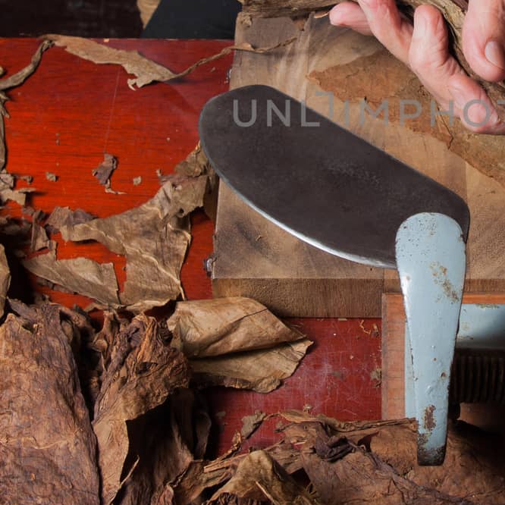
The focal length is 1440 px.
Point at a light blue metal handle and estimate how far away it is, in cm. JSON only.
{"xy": [431, 318], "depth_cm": 65.9}
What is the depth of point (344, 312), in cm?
85.4
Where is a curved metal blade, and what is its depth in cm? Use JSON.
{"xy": [318, 174], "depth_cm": 82.5}
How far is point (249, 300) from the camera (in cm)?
83.5
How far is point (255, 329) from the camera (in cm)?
82.3
